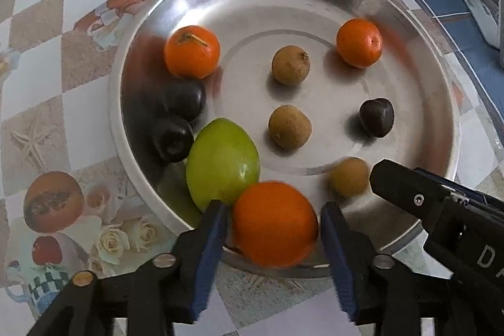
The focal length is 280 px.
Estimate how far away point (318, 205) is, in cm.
16.8
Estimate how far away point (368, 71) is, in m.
0.211
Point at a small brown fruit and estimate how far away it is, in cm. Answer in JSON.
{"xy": [351, 175], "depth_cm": 16.2}
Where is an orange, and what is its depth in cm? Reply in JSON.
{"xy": [274, 221], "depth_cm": 9.9}
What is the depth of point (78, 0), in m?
0.191
